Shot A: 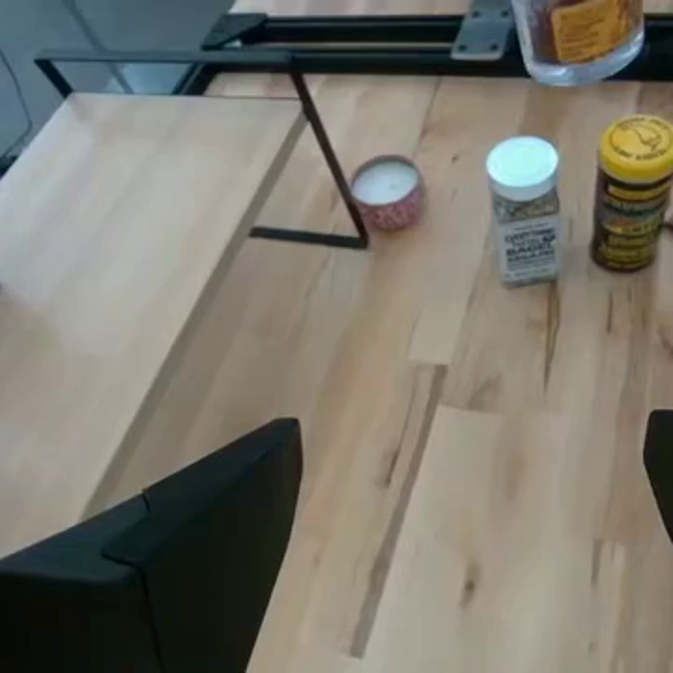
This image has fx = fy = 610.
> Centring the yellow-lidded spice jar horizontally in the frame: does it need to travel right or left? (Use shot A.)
Left.
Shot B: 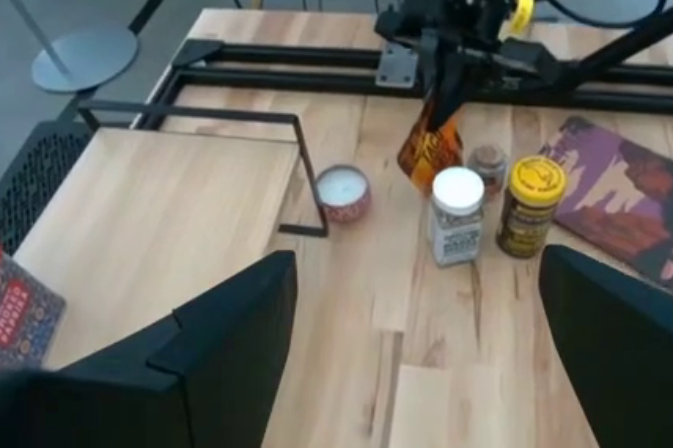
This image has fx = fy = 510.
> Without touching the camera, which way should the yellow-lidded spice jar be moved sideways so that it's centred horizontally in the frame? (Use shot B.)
Left.
